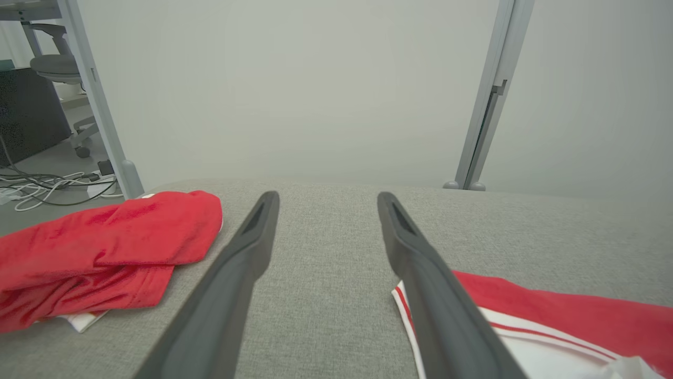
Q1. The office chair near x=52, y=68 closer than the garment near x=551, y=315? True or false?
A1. False

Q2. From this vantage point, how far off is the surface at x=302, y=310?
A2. About 20.4 centimetres

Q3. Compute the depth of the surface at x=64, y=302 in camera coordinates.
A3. About 18.3 centimetres

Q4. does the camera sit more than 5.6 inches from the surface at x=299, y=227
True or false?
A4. True

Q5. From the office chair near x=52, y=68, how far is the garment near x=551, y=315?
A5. About 197.2 centimetres

